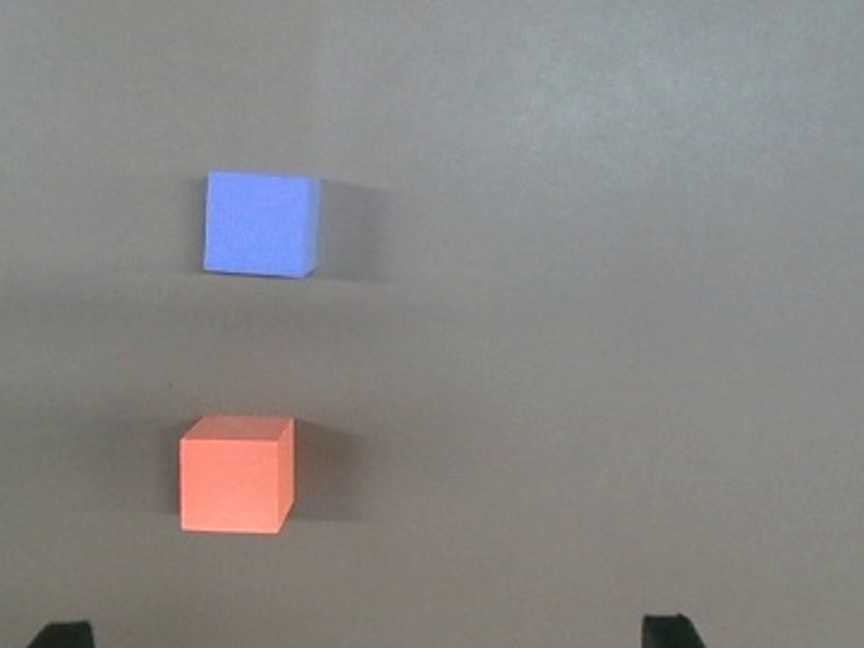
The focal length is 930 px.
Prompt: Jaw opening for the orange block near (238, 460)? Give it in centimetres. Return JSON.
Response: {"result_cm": 7.0}

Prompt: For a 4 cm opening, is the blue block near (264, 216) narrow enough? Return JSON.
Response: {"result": false}

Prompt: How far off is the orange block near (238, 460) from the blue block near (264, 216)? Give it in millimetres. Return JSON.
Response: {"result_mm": 154}

